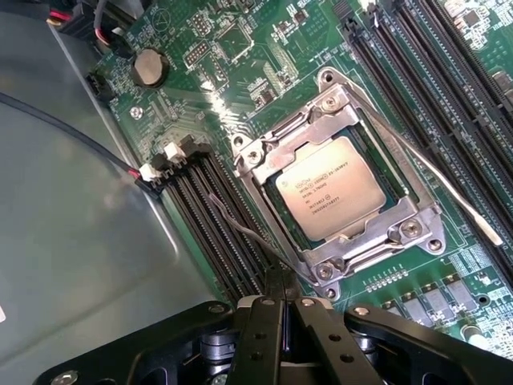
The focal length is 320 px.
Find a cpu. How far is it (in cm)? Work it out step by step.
Pixel: (330, 188)
Endpoints: (290, 211), (367, 164)
Apparent size = √((367 - 290)² + (211 - 164)²) = 90 px
Physical size ≈ 4.3 cm
Distance = focal length · physical size / apparent size = 320 · 4.3 / 90 = 15.3 cm
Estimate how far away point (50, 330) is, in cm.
11.0
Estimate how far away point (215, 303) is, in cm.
10.6
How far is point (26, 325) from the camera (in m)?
0.10
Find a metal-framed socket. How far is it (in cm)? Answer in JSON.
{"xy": [417, 233], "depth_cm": 14.2}
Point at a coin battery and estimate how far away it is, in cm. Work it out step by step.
Pixel: (150, 66)
Endpoints: (150, 47), (150, 87)
Apparent size = 87 - 47 = 40 px
Physical size ≈ 2.2 cm
Distance = focal length · physical size / apparent size = 320 · 2.2 / 40 = 17.6 cm
